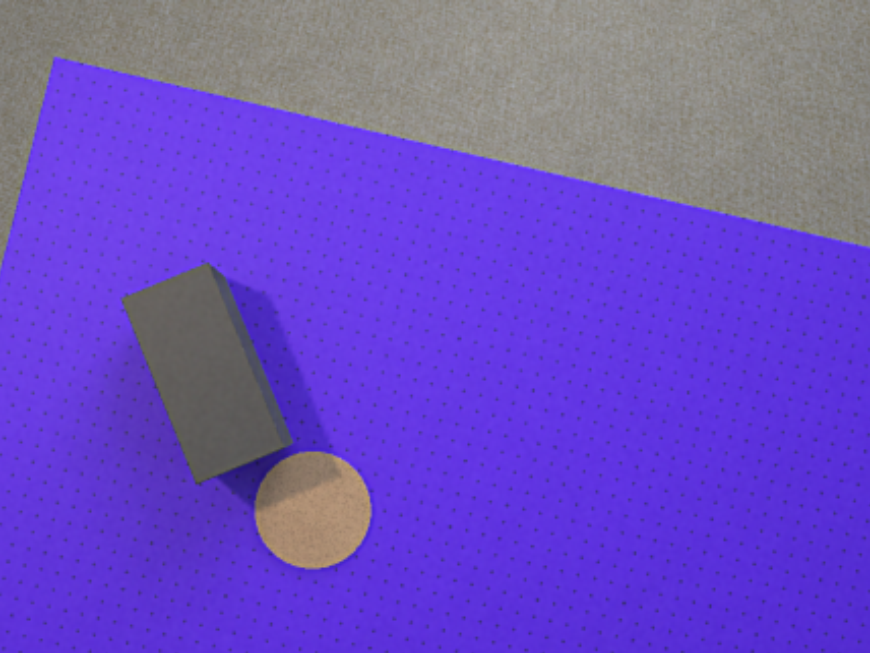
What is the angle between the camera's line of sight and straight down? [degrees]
6
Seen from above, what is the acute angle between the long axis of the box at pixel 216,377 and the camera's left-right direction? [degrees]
67
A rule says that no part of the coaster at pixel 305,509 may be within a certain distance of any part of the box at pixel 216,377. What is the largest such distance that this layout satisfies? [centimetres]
0.9
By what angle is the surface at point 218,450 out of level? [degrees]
0
